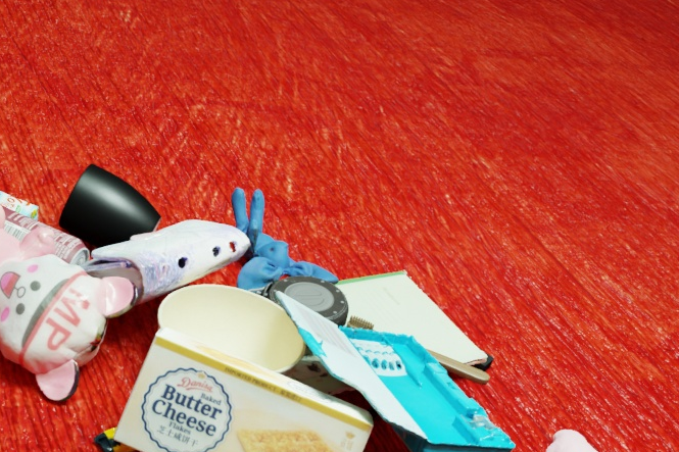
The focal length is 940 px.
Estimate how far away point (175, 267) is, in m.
0.961
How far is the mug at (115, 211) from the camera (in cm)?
110.5
